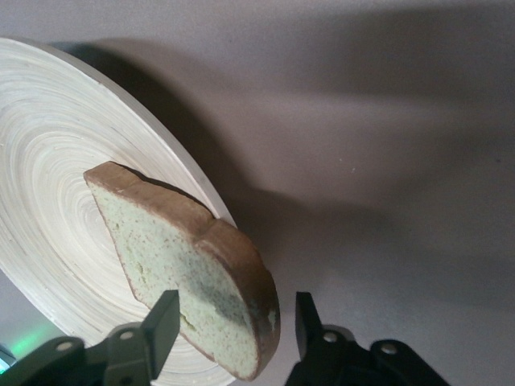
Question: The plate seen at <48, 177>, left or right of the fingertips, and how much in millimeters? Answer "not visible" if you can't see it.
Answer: left by 162

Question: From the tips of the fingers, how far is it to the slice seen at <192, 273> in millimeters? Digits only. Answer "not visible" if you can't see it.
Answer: 31

